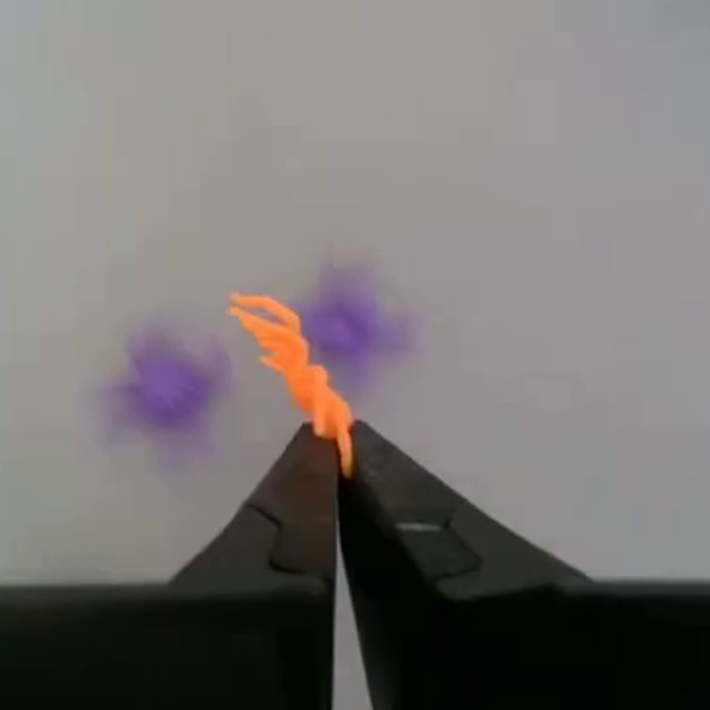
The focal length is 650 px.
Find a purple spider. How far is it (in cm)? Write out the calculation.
Position in the image: (352, 326)
Edge pixels: (317, 286), (378, 357)
Size in the image = √((378 - 317)² + (357 - 286)²) = 94 px
True size ≈ 2.2 cm
Distance from the camera = focal length · true size / size in the image = 650 · 2.2 / 94 = 15.2 cm
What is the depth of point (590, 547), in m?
0.139
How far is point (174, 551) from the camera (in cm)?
14.1
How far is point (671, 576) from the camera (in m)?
0.137
